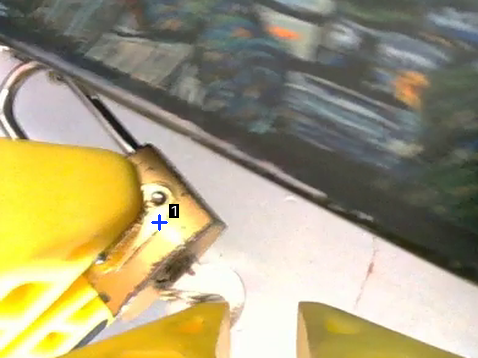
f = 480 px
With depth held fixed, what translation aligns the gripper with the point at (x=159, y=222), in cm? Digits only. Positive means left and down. +2.2, -1.3
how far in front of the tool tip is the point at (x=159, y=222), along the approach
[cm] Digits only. 1.5
